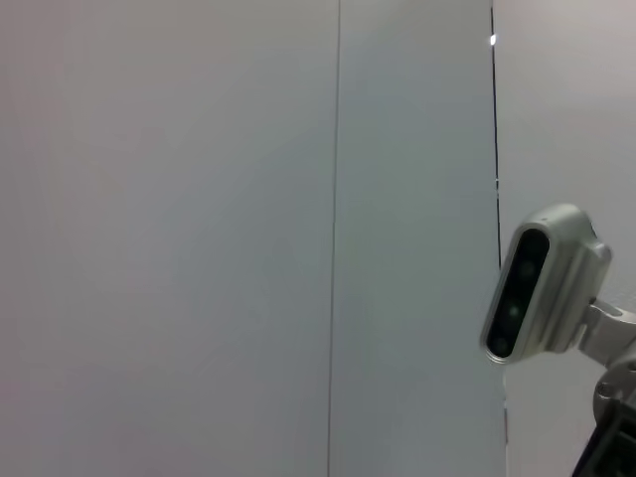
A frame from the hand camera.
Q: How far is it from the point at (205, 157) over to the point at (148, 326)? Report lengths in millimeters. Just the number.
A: 155
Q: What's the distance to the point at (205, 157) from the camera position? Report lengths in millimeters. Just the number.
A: 529
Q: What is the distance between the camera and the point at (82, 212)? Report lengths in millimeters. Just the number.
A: 445
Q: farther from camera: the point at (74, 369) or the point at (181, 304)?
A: point at (181, 304)
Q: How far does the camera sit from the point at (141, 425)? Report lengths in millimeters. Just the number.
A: 457
